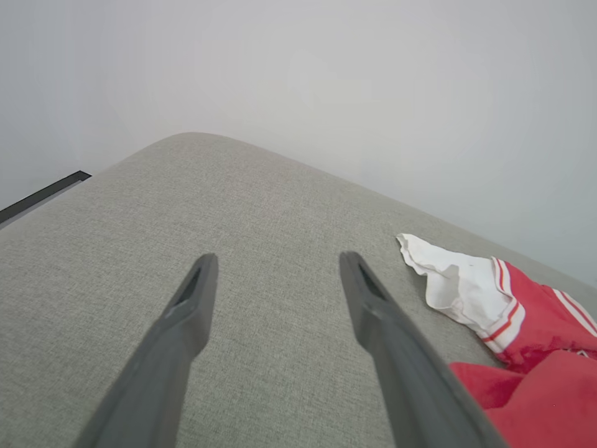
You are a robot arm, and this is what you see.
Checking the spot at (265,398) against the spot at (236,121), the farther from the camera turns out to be the spot at (236,121).
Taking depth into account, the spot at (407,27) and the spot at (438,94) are 12 cm apart.
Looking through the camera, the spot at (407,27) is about 49 cm away.
